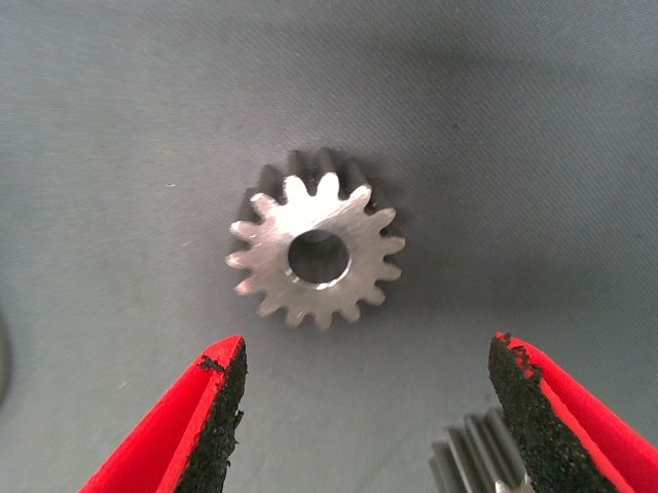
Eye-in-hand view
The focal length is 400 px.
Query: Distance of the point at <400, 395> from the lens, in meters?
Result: 0.143 m
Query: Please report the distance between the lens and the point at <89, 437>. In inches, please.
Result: 5.5 in
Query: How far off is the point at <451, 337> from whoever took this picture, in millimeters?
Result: 134 mm
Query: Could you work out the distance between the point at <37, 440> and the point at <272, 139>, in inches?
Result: 5.3 in
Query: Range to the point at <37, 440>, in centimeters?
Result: 13.6 cm
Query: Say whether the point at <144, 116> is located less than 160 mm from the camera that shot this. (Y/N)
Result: Y
